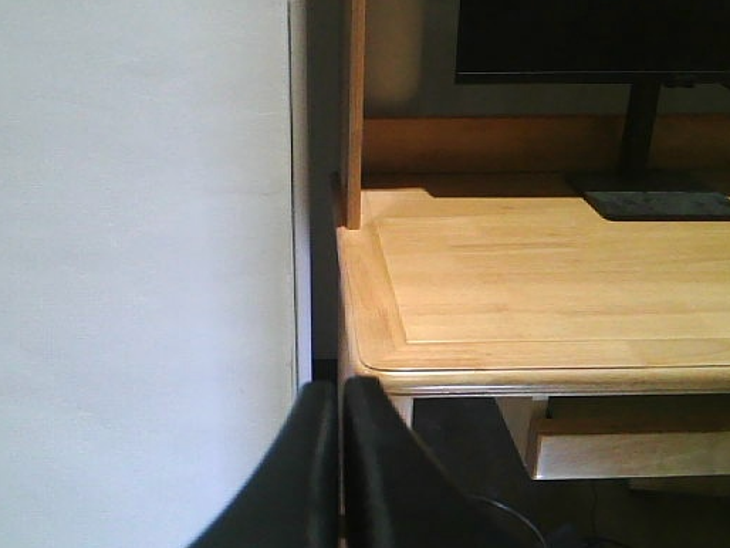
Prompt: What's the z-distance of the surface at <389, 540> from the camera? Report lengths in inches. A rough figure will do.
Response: 3 in.

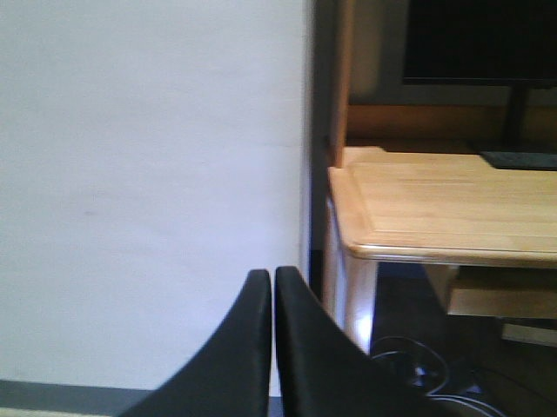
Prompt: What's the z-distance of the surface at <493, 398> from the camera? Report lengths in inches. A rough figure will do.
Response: 49 in.

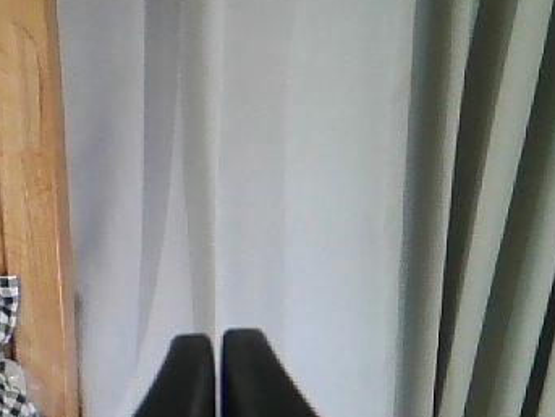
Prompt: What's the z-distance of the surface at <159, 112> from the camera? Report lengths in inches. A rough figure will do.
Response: 37 in.

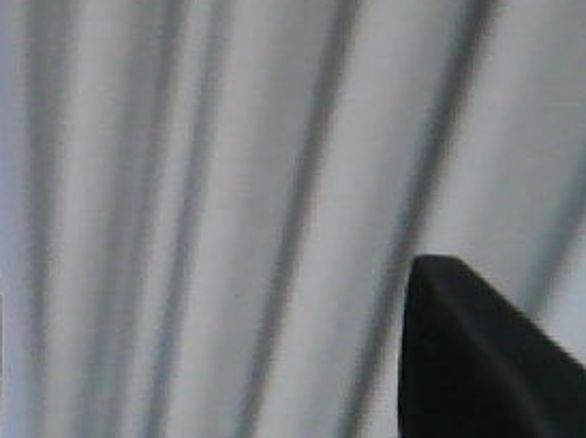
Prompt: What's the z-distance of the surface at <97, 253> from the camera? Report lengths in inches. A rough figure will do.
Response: 42 in.

